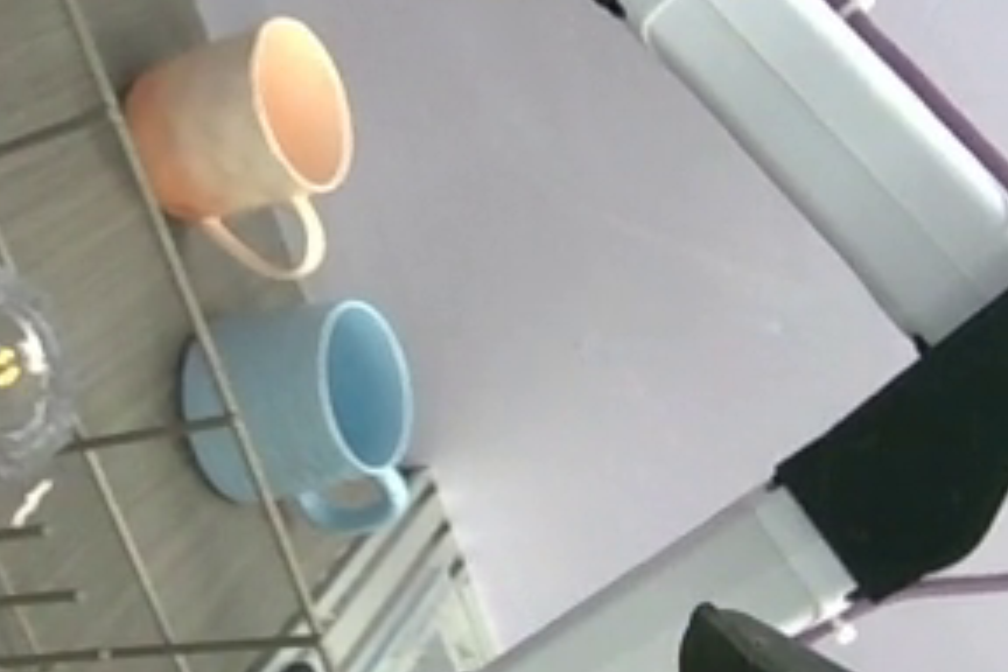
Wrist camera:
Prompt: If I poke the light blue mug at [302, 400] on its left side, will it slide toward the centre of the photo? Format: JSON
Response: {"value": "yes"}

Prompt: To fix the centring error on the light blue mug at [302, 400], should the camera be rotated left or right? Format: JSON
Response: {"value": "left"}

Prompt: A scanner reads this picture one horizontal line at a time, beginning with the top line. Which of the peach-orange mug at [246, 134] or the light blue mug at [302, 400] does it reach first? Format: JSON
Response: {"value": "the peach-orange mug"}

